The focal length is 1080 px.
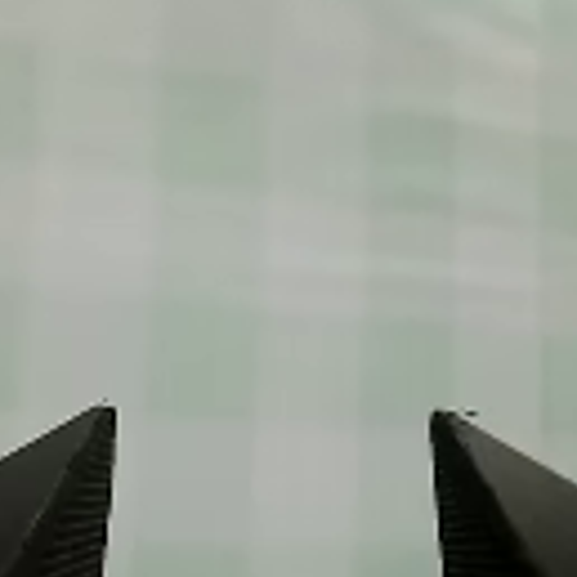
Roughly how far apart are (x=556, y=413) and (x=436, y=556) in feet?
0.235

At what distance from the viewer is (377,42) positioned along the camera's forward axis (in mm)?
381

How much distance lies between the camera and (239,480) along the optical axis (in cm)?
34.1

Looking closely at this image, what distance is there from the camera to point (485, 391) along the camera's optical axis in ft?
1.256

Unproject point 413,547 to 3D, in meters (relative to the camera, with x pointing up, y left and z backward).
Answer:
(-0.088, -0.042, -0.364)

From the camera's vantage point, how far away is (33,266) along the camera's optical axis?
32.3 cm

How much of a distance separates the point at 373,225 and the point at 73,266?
4.16 inches

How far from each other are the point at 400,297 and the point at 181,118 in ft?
0.319

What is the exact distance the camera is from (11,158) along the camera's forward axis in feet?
1.062

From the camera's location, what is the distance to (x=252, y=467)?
344 mm

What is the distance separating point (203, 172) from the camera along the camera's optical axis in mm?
348

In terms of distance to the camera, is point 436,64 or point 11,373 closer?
point 11,373

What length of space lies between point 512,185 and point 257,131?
4.03 inches

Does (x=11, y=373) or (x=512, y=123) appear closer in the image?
(x=11, y=373)

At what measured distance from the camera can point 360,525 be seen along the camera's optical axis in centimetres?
35.7

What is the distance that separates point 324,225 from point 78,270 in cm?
8.6

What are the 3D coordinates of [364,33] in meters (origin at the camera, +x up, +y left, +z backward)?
(0.090, -0.027, -0.379)

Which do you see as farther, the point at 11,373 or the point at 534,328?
the point at 534,328

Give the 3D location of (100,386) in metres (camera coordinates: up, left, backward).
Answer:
(-0.030, 0.057, -0.327)

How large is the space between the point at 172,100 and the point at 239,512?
0.134 m

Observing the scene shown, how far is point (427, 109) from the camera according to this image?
15.21 inches
